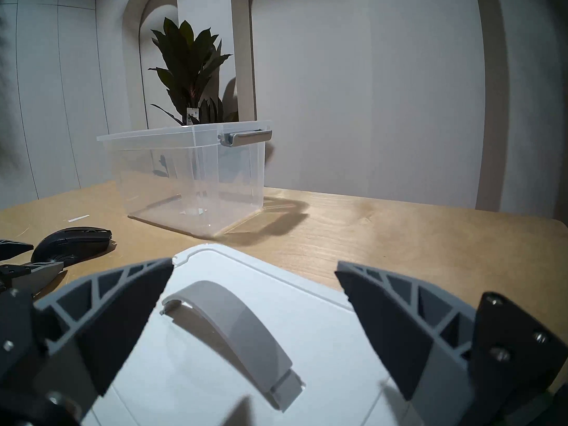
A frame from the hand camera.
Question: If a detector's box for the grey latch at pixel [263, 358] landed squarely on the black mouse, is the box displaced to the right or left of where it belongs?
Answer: left

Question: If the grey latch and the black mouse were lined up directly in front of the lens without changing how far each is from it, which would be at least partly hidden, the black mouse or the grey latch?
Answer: the black mouse

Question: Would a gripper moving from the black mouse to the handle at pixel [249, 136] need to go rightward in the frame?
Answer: yes

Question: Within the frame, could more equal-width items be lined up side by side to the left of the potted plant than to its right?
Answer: no

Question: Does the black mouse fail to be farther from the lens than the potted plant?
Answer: yes

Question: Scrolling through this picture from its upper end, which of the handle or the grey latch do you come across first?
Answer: the handle

